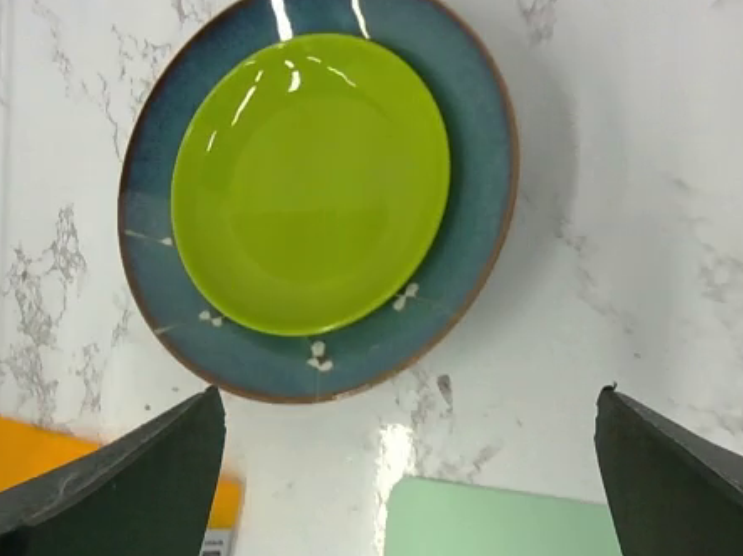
The lateral shift required before the jaws line up with the smaller lime-green round plate at 309,195 is 53 mm to the left.
Relative to my fingers, the dark teal-blue plate at 383,10 is on my left.
The estimated depth of the smaller lime-green round plate at 309,195 from the camera is 343 mm.
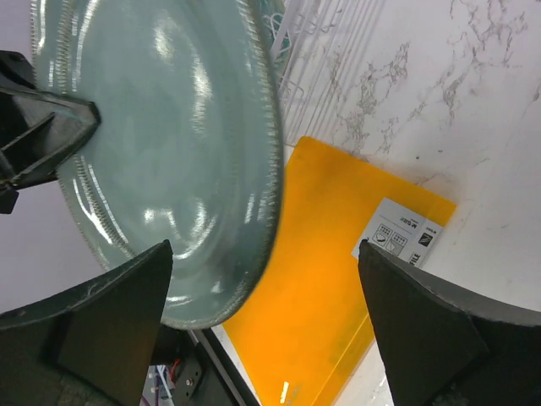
The lateral shift required before the jaws line up with the grey-green plate at 181,164 is 43 mm to the left.
The estimated depth of the grey-green plate at 181,164 from the camera is 170 mm.
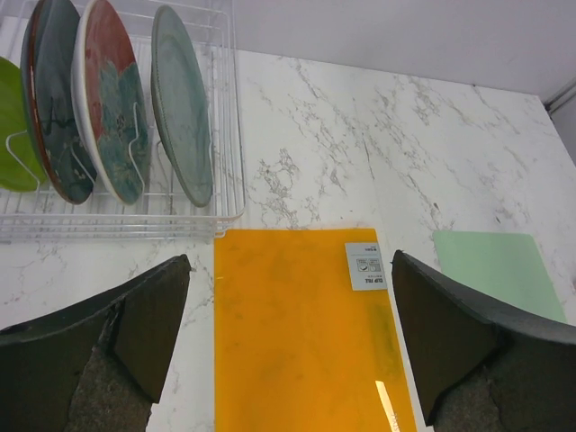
The lateral shift required before the jaws line up with the grey-green plate at 178,96 is 123 mm to the left.
The estimated depth of the smaller lime-green round plate at 14,179 from the camera is 386 mm.
